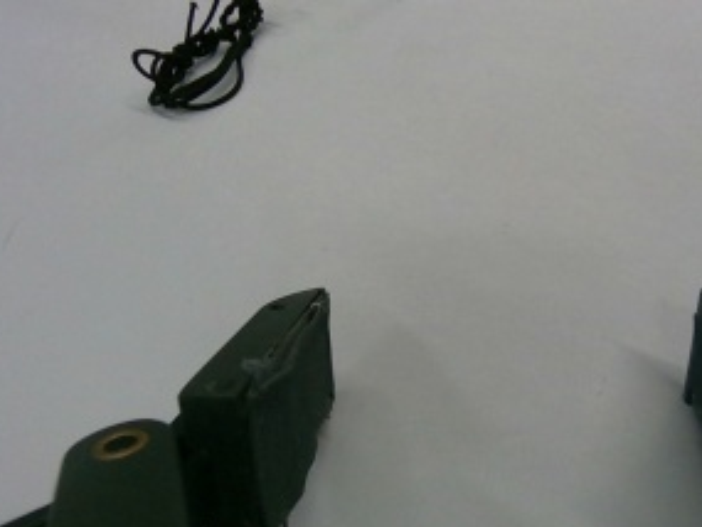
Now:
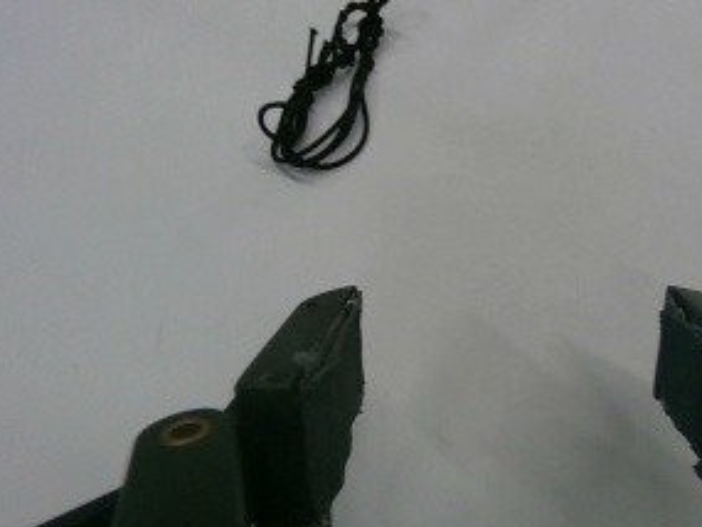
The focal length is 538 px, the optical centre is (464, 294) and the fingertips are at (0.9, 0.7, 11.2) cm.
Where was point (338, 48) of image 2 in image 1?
[221, 28]
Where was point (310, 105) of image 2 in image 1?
[190, 67]
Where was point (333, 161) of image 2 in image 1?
[208, 103]
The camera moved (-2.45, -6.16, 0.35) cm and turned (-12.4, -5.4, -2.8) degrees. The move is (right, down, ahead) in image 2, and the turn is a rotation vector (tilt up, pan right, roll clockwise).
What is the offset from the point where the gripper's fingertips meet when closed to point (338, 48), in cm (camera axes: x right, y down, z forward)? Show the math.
In image 1: (221, 28)
Lens distortion: small
Corrected for the turn = (221, 28) rotated by (12.4, 5.4, 2.8) degrees = (267, -135)
Disparity in y = -135 - 48 = -183 px
Pixels from centre = -135 - 294 = -429 px
Depth = (focal length * move down - pixels from centre * move ahead) / disparity = (538 * (-6.16) - (-429) * 0.35) / (-183) = (-3314.08 - (-150.15)) / (-183) = -3163.93 / (-183) = 17.3 cm
Right of the camera = (x - centre x) * depth / focal length = (338 - 464) * 17.3 / 538 = -4.1 cm
Down from the camera = (y - centre y) * depth / focal length = (48 - 294) * 17.3 / 538 = -7.9 cm
From the fingertips = (right, down, depth) - fingertips = (-4.1, -7.9, 17.3) - (0.9, 0.7, 11.2) = (-5.0, -8.6, 6.1) cm
Is that point where the fingertips would close? no
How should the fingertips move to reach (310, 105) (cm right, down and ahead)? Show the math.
In image 1: (190, 67)
Lens distortion: small
Corrected for the turn = (190, 67) rotated by (12.4, 5.4, 2.8) degrees = (236, -86)
Disparity in y = -86 - 105 = -191 px
Pixels from centre = -86 - 294 = -380 px
Depth = (focal length * move down - pixels from centre * move ahead) / disparity = (538 * (-6.16) - (-380) * 0.35) / (-191) = (-3314.08 - (-133)) / (-191) = -3181.08 / (-191) = 16.7 cm
Right of the camera = (x - centre x) * depth / focal length = (310 - 464) * 16.7 / 538 = -4.8 cm
Down from the camera = (y - centre y) * depth / focal length = (105 - 294) * 16.7 / 538 = -5.9 cm
From the fingertips = (right, down, depth) - fingertips = (-4.8, -5.9, 16.7) - (0.9, 0.7, 11.2) = (-5.7, -6.6, 5.5) cm
Is that point where the fingertips would close? no
